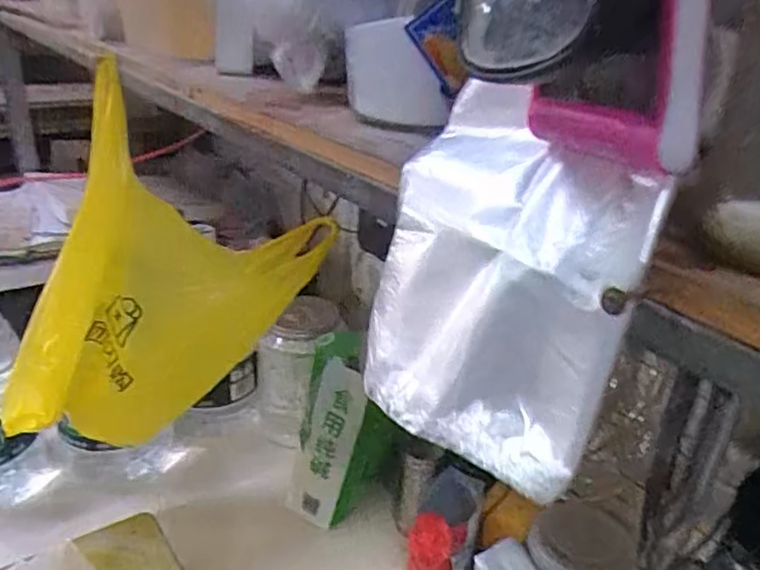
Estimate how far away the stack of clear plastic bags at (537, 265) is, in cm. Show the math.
Opposite edges: (529, 88), (410, 434)
Actual size ~ 16.0 cm
Size in the image = sqrt((529 - 410)**2 + (434 - 88)**2) = 366 px
Focal length ~ 630 px
Distance = focal length * actual size / size in the image = 630 * 16.0 / 366 = 27.5 cm
